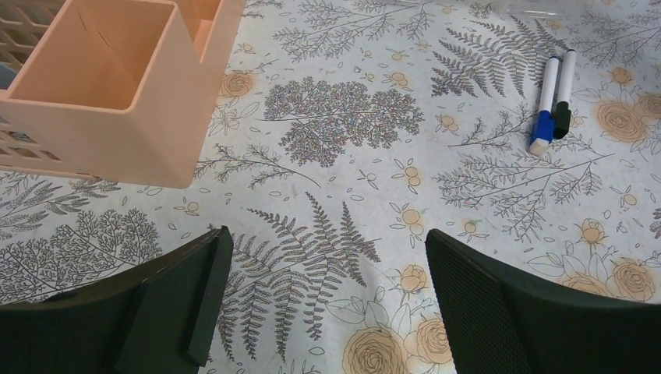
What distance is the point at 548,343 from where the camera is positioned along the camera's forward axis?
64 millimetres

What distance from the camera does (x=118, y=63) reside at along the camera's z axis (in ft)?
0.791

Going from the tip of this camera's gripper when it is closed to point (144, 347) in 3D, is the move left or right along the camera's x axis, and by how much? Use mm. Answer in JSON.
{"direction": "left", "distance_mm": 43}

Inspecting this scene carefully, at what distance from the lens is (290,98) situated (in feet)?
0.927

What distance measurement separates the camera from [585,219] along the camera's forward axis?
0.246 metres

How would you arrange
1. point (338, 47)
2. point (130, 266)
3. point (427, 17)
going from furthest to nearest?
point (427, 17), point (338, 47), point (130, 266)

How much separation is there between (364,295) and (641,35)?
0.385 metres

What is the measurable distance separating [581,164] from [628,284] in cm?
9.3

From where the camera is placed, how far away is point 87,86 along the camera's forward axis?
8.47 inches

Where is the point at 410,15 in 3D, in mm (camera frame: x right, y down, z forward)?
(78, -175, 333)

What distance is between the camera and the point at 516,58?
0.314 meters

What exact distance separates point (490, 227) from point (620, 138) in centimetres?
15.2

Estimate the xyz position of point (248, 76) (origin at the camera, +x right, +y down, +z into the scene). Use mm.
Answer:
(-73, -99, 291)

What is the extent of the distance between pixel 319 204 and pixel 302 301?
0.068 meters

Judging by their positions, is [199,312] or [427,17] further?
[427,17]

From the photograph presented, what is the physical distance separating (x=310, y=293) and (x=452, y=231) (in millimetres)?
109

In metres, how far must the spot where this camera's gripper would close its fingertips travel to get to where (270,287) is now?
0.089

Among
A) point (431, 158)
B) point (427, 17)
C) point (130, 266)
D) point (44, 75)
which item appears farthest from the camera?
point (427, 17)

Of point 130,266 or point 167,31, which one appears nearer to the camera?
point 167,31

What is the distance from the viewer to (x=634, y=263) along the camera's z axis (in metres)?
0.234

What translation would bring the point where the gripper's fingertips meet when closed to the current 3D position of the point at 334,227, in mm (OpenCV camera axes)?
(4, 7, 87)

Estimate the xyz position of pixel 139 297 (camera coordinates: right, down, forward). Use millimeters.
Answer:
(-45, 25, 79)

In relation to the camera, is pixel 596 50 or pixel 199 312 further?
pixel 596 50

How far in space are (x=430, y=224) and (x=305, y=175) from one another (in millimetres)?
98

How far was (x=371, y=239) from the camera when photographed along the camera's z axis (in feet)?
0.766

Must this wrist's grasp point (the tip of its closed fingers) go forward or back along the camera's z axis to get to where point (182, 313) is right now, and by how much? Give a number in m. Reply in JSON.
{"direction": "back", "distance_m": 0.050}

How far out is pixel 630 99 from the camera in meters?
0.298
